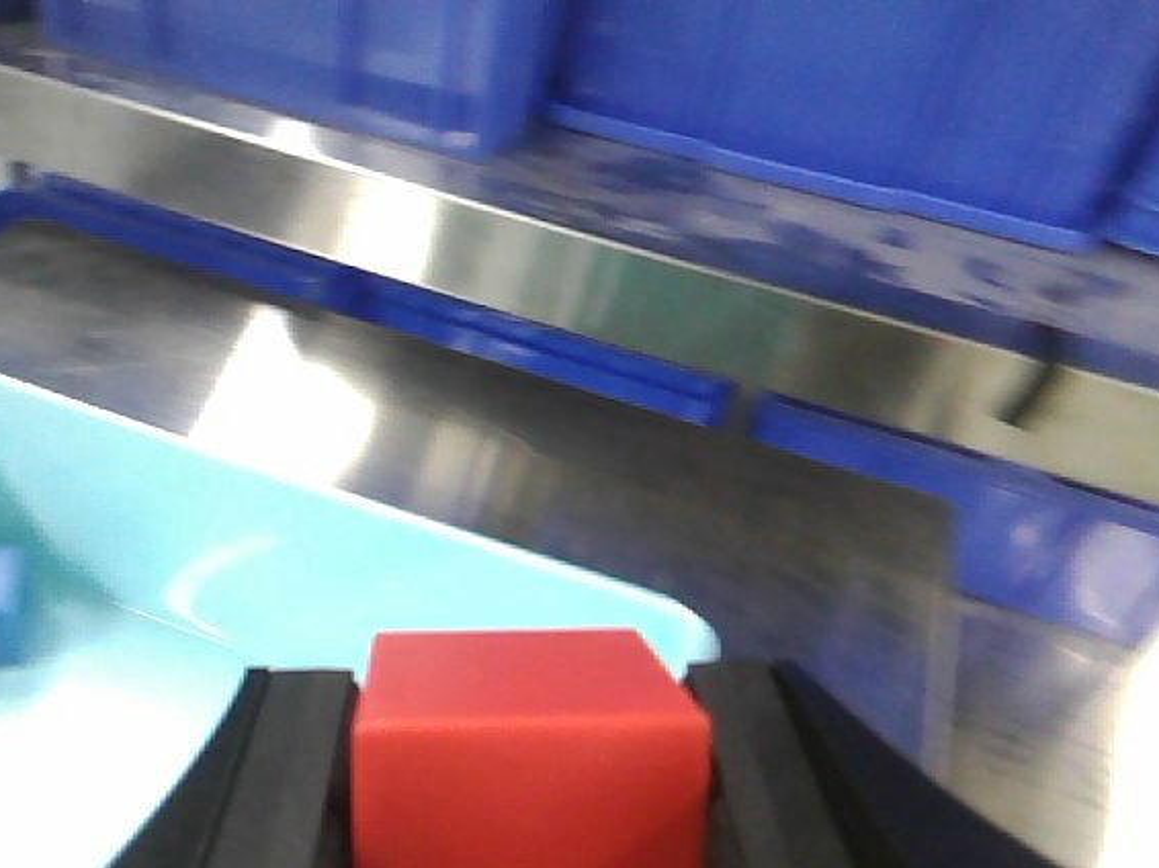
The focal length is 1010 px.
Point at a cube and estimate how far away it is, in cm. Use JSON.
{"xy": [531, 766], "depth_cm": 9.7}
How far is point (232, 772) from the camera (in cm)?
9.1
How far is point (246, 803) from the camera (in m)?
0.086
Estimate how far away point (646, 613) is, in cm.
34.1
